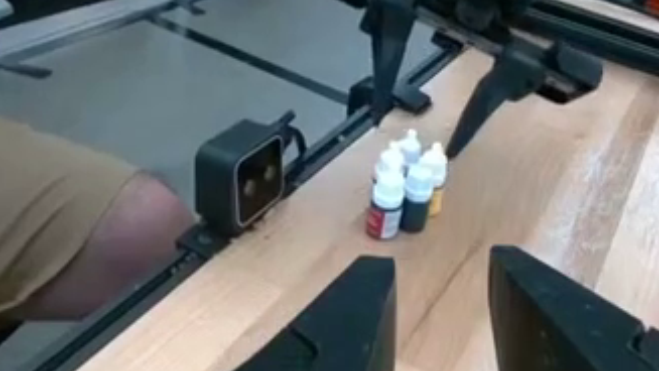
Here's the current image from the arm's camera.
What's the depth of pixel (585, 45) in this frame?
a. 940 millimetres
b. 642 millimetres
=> b. 642 millimetres
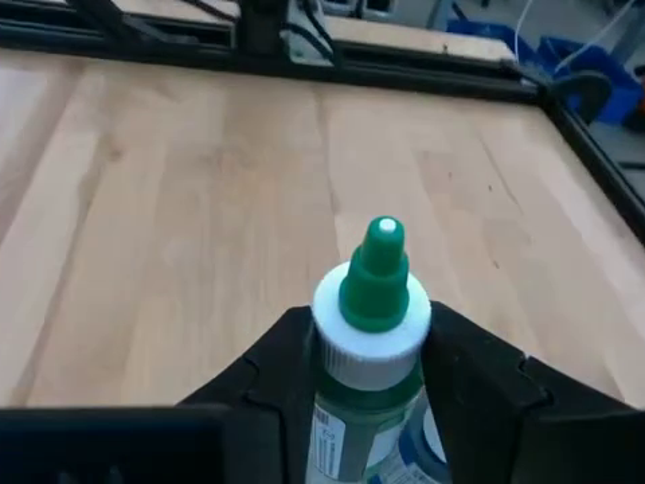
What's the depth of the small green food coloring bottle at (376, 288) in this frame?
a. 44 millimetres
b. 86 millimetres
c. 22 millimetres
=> b. 86 millimetres
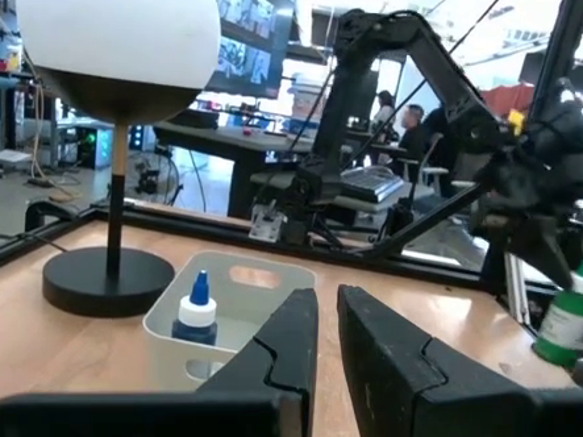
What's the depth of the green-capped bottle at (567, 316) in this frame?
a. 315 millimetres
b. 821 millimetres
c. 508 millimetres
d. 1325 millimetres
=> c. 508 millimetres
